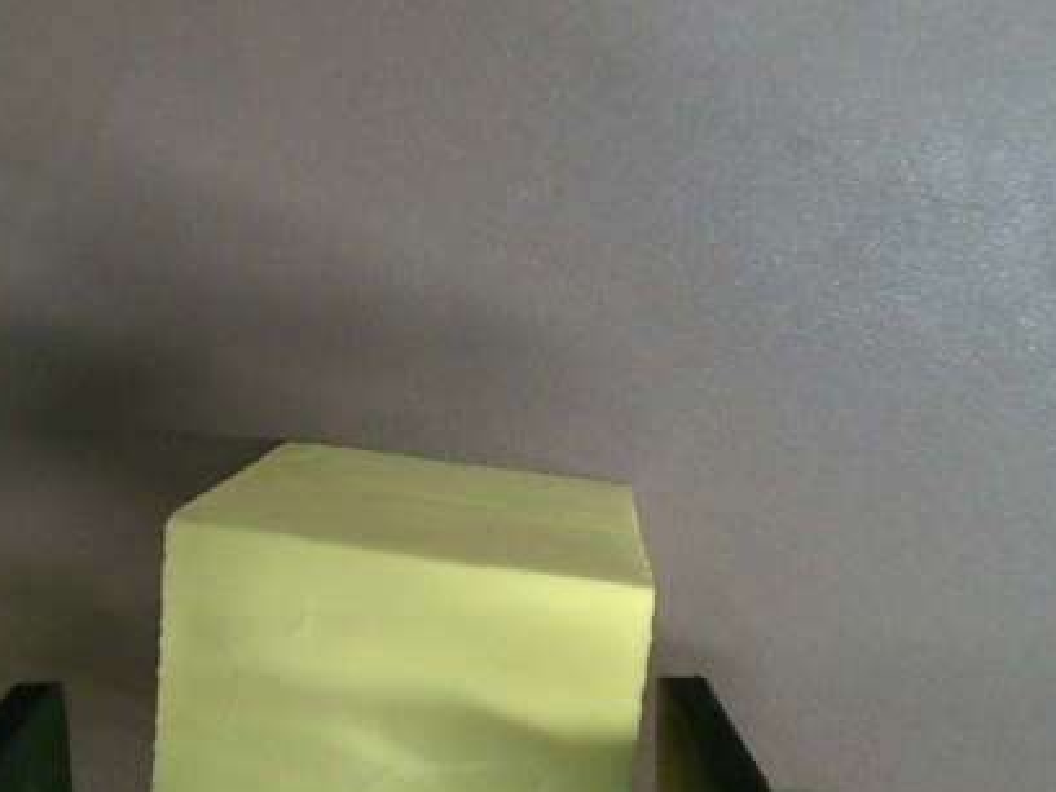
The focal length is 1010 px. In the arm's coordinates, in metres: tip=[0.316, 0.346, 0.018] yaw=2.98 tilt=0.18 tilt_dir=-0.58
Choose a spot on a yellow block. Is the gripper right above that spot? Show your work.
Yellow block: pixel (405, 700)
Going straight down, the gripper lands at: (364, 694)
Gap right in the image ≈ 0.013 m
Gap up in the image ≈ 0.013 m
Image right, in the arm's axes = (cos(yaw), sin(yaw)) = (cos(2.98), sin(2.98)) = (-0.987, 0.161)
Image up, in the arm's axes = (-sin(yaw), cos(yaw)) = (-0.161, -0.987)
Move = gap right × image right + gap up × image up = 0.013 × (-0.987, 0.161) + 0.013 × (-0.161, -0.987) = (-0.015, -0.011) m
New position = tip + move = (0.316, 0.346) + (-0.015, -0.011) = (0.301, 0.335) m
Length of the move = √((-0.015)² + (-0.011)²) = 0.019 m
Lined up (within 0.02 m)? 0.019 < 0.02, so yes
